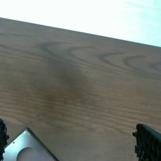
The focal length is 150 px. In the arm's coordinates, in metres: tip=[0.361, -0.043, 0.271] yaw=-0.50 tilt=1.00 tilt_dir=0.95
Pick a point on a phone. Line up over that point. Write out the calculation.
Phone: pixel (27, 145)
Spot straight below the gripper: (50, 156)
Offset right in the picture ≈ -0.053 m
Offset up in the picture ≈ 0.019 m
Picture right, in the arm's axes = (cos(yaw), sin(yaw)) = (cos(-0.50), sin(-0.50)) = (0.878, -0.479)
Picture up, in the arm's axes = (-sin(yaw), cos(yaw)) = (0.479, 0.878)
Move = offset right × picture right + offset up × picture up = -0.053 × (0.878, -0.479) + 0.019 × (0.479, 0.878) = (-0.037, 0.042) m
Target = tip + move = (0.361, -0.043) + (-0.037, 0.042) = (0.324, -0.001) m
Length of the move = √((-0.037)² + 0.042²) = 0.056 m
Lined up to begin with (within 0.02 m)? 0.056 ≥ 0.02, so no
